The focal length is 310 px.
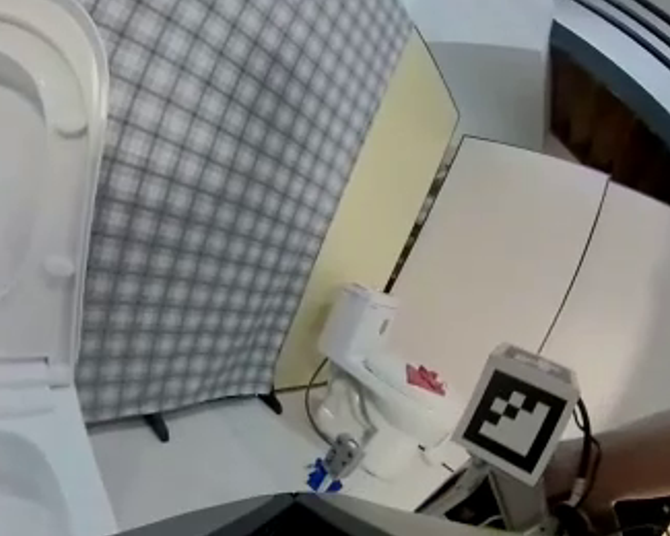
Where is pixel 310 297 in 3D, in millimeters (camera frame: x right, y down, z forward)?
(-100, 121, 1278)

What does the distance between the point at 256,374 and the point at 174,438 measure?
0.431m

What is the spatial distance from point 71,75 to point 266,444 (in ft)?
3.845

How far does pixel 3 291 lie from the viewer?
0.250 meters

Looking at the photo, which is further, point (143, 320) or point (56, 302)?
point (143, 320)

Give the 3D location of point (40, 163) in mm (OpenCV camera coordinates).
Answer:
(-349, -148, 282)

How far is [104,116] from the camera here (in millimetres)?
345

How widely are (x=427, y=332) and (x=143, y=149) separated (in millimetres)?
1611

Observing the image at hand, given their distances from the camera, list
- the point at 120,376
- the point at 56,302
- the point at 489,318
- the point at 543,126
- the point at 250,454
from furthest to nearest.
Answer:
1. the point at 543,126
2. the point at 489,318
3. the point at 250,454
4. the point at 120,376
5. the point at 56,302

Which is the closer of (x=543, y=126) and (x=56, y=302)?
(x=56, y=302)

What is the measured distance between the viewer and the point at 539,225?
5.259ft

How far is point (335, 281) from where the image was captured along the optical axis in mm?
1386

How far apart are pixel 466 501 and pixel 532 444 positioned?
6.7 cm

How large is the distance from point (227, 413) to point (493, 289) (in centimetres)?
146.4

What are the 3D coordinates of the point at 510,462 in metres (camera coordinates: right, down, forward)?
(0.116, 0.116, 0.165)

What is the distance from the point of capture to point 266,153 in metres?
0.871

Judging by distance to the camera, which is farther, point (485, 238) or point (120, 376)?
point (485, 238)

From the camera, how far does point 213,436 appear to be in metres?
0.925

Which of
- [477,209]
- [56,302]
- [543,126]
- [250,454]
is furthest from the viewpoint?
[543,126]

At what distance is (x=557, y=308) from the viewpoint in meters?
1.468

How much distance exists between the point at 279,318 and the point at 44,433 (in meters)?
0.944

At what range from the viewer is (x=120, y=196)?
582 mm

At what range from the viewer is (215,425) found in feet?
3.220
